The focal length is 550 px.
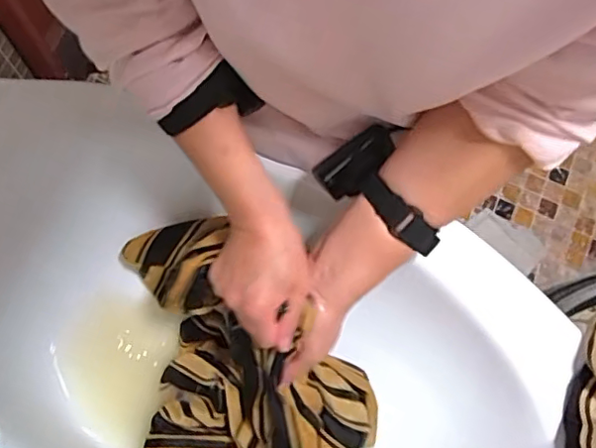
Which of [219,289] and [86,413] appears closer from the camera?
[219,289]

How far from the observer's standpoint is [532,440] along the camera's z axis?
539 millimetres

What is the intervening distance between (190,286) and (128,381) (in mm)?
186

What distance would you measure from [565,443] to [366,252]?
0.823 feet

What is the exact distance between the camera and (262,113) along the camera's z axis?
1.640 ft

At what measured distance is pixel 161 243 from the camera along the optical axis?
576 mm

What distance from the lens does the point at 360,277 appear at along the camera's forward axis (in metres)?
0.461

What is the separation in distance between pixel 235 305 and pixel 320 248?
0.089 m

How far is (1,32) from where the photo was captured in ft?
3.238

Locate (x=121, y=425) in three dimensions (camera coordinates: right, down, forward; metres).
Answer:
(-0.196, 0.220, 0.587)

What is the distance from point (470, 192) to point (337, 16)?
0.175m

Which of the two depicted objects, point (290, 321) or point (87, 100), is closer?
point (290, 321)

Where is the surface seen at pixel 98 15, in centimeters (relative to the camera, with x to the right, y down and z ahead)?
(-13.9, -14.4, 36.0)

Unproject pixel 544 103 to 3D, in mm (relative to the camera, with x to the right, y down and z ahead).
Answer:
(150, -76, 369)

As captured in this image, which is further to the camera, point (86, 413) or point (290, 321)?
point (86, 413)

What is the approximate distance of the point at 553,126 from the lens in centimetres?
37.4

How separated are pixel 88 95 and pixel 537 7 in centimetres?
42.2

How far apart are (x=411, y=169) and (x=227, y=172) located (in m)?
0.141

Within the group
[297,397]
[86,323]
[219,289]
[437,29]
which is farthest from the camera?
[86,323]

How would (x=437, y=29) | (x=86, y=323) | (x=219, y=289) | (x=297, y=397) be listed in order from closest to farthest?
(x=437, y=29), (x=219, y=289), (x=297, y=397), (x=86, y=323)

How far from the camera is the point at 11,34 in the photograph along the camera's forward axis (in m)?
1.025

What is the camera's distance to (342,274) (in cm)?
46.5

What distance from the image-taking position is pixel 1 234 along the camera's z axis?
1.737 ft
